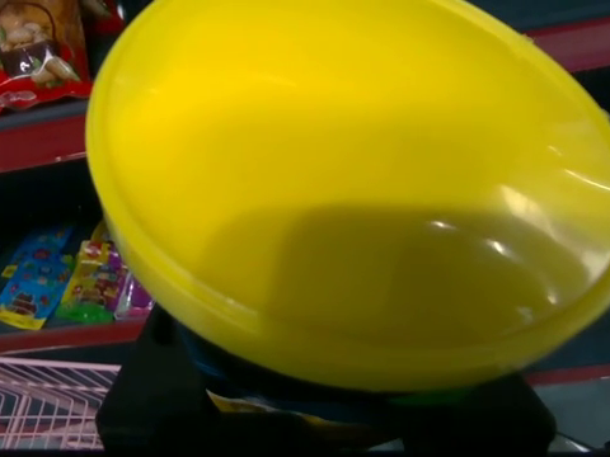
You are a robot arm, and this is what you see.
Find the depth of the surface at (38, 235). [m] 0.80 meters
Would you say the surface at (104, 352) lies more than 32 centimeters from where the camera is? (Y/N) Y
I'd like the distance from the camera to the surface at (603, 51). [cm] 37 centimeters
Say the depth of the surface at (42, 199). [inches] 32 inches
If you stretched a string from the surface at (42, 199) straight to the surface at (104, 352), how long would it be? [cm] 36 centimeters
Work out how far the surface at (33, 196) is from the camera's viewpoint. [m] 0.82 meters
